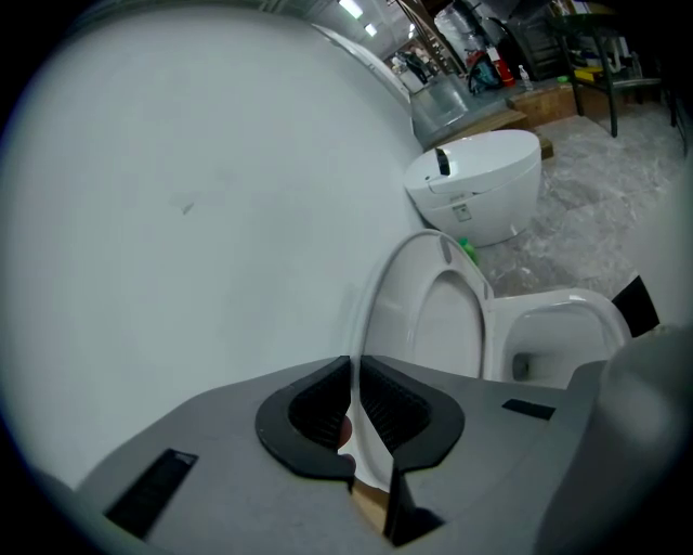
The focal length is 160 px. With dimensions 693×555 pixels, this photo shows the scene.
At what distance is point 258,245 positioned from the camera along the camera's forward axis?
0.270 metres

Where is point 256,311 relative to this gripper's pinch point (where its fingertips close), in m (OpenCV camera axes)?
(-0.163, 0.006, 0.139)

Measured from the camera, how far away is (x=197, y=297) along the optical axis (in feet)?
0.633

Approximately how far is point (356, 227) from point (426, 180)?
1.475 feet

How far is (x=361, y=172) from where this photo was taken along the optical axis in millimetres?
519

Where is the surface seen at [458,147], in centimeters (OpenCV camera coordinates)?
(52.6, -61.7, 57.3)

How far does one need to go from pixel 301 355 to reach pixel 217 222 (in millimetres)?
281

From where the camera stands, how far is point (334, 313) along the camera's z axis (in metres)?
0.348

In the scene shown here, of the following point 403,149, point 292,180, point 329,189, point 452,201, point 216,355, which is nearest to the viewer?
point 216,355

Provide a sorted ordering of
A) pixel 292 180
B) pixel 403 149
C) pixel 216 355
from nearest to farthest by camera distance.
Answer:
pixel 216 355 < pixel 292 180 < pixel 403 149

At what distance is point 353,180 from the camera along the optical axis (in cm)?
48.3

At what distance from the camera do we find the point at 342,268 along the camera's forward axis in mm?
388

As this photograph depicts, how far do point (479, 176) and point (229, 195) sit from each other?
77.2cm

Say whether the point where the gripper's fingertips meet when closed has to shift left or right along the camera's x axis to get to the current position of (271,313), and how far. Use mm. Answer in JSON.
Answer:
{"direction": "left", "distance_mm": 143}

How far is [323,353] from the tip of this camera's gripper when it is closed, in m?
0.235

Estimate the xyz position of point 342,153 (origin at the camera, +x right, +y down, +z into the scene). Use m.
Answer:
(-0.021, -0.418, 0.477)

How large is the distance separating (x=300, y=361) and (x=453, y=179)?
2.554ft

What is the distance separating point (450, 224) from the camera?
0.700m

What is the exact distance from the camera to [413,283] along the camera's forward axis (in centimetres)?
14.8

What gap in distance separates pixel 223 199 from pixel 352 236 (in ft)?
1.007

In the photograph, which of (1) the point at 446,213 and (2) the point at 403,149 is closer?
(1) the point at 446,213

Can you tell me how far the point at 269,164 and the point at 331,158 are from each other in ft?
0.707

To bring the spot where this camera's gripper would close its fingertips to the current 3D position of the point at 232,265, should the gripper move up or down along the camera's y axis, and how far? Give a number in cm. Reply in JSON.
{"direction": "up", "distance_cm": 7.2}

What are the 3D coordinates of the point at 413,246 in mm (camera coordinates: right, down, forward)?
(65, -30, 158)

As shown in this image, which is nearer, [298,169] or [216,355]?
[216,355]

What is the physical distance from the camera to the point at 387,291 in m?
0.134

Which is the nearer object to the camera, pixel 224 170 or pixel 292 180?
pixel 224 170
